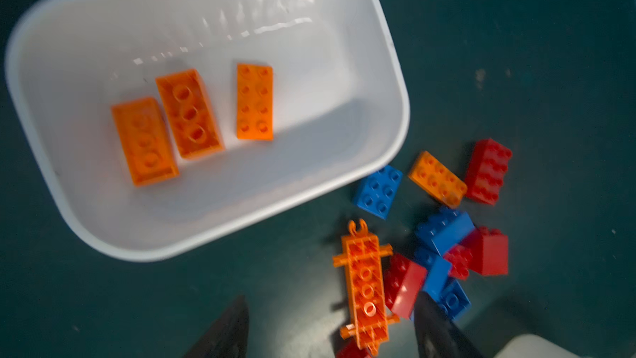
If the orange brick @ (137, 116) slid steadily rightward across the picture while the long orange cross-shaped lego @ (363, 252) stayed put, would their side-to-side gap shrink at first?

yes

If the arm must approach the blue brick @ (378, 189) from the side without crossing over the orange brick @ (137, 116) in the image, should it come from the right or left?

right

